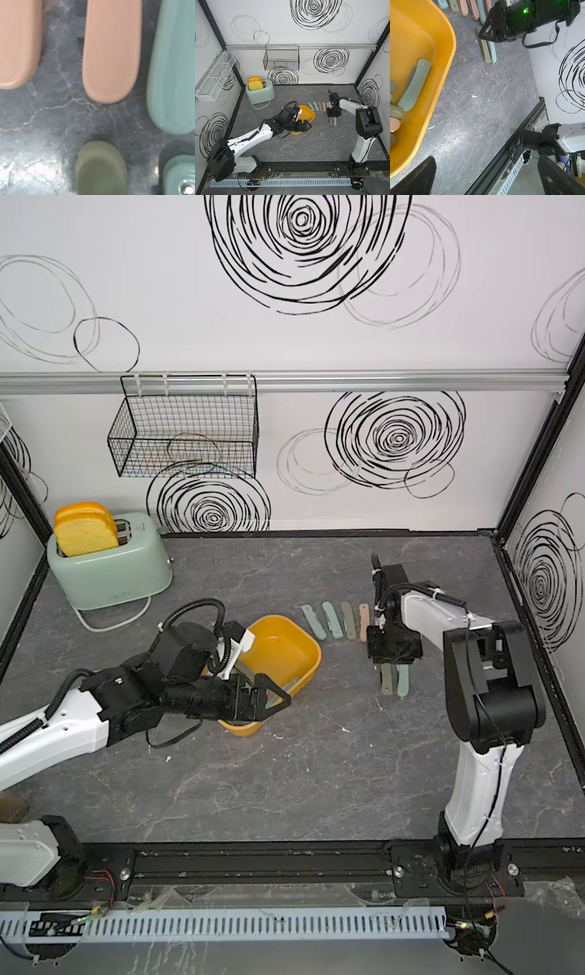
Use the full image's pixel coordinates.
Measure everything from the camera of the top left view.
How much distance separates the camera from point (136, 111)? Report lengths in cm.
10.3

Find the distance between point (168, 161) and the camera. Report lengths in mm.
109

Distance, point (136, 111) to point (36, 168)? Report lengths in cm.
5.3

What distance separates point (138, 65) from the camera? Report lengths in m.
0.089

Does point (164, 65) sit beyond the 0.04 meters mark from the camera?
yes

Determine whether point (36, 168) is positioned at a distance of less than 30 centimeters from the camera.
yes

